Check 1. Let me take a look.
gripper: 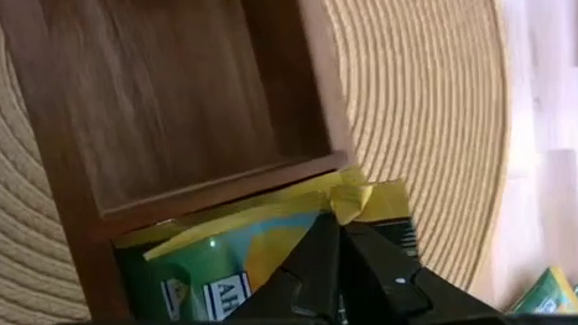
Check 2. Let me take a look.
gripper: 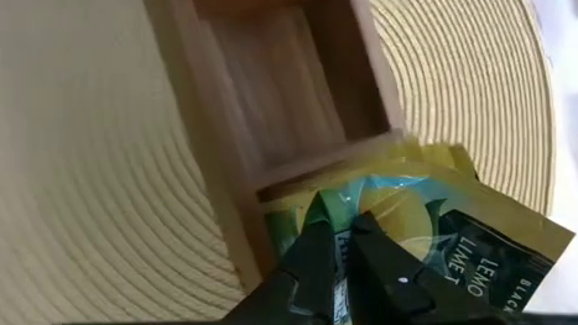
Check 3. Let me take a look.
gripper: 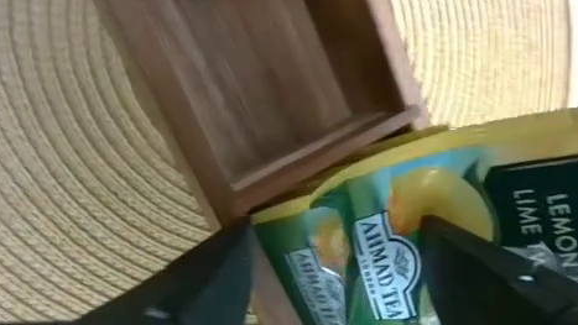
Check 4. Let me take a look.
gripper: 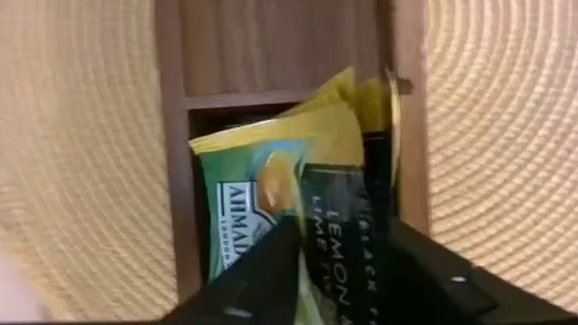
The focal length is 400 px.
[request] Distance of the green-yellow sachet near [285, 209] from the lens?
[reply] Roughly 110 mm.
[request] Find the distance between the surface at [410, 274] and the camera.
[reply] Roughly 80 mm.
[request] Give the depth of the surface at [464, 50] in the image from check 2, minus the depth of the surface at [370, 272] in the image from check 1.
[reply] 178 mm.
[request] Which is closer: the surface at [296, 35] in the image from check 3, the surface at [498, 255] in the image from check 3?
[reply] The surface at [498, 255] in the image from check 3.
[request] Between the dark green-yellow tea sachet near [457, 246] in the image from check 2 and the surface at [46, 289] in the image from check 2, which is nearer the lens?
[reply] The dark green-yellow tea sachet near [457, 246] in the image from check 2.
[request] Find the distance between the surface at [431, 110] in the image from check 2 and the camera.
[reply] Roughly 238 mm.
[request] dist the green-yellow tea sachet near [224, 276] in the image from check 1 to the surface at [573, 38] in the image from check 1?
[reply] Roughly 283 mm.
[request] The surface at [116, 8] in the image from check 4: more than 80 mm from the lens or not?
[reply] Yes.
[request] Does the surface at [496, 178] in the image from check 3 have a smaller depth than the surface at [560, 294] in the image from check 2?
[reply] Yes.
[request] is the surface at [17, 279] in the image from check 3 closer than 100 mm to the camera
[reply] No.
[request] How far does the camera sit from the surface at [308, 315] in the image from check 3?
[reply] Roughly 111 mm.
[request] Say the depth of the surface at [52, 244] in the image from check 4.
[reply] Roughly 183 mm.
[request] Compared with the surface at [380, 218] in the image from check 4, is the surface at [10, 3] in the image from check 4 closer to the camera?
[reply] No.
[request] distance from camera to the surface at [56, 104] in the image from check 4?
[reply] Roughly 181 mm.
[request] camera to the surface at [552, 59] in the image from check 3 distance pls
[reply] Roughly 226 mm.
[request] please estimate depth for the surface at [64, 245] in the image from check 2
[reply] Roughly 167 mm.
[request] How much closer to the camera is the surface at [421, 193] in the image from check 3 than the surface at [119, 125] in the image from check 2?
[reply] 80 mm.
